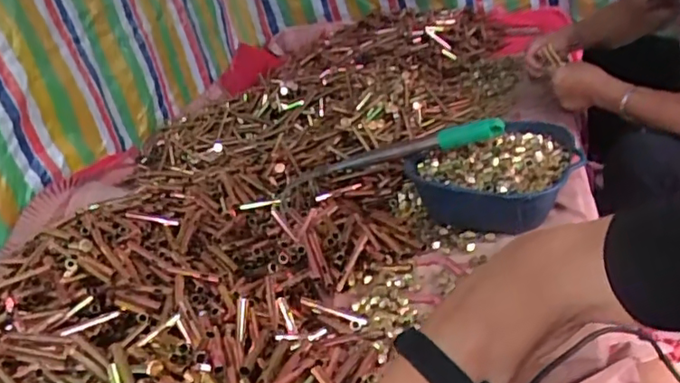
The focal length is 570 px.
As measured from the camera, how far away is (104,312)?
73.1 centimetres

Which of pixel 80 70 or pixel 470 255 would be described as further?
pixel 80 70

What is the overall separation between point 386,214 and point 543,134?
25.6 cm

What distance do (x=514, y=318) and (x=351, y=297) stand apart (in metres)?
0.378

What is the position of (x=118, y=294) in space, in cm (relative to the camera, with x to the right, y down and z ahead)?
(-28.5, 13.2, 74.1)

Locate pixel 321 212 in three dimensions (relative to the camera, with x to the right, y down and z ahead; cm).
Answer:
(-2.7, 3.1, 83.9)

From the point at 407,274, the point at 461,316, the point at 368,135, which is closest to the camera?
the point at 461,316

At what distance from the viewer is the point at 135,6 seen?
1.339 meters

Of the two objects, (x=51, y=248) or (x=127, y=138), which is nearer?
(x=51, y=248)

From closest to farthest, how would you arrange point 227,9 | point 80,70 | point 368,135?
1. point 368,135
2. point 80,70
3. point 227,9

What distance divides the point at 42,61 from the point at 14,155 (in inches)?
7.48

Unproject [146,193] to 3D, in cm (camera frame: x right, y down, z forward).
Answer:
(-34.2, 0.4, 101.3)

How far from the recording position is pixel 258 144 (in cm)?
128.5

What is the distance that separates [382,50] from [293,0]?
0.656 meters

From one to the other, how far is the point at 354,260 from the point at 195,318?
0.729 feet

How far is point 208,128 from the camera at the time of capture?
137.8cm

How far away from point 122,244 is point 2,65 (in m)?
0.478

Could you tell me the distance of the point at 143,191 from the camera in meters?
1.014

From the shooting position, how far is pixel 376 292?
71.7cm

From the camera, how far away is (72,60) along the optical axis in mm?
1188

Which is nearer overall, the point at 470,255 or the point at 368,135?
the point at 470,255

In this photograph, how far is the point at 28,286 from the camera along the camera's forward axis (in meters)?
0.711

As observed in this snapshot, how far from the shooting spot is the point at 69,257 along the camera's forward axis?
766 millimetres
